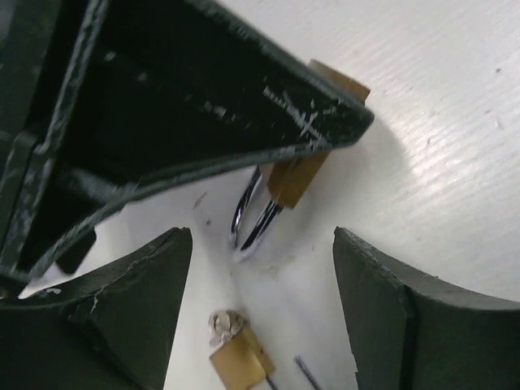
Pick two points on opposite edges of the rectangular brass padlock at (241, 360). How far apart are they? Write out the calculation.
Physical span ≈ 2.9 cm
Edge pixels: (219, 375), (263, 347)
Span in pixels = √((263 - 219)² + (375 - 347)²) = 52 px
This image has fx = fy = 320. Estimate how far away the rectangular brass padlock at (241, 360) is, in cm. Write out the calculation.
Distance from the camera = focal length · physical span / span in pixels = 320 · 2.9 / 52 = 17.8 cm
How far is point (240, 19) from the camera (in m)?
0.079
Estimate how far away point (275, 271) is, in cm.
17.2
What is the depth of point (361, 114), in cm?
9.8
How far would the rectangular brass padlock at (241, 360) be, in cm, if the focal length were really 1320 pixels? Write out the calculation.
Distance from the camera = focal length · physical span / span in pixels = 1320 · 2.9 / 52 = 73.6 cm
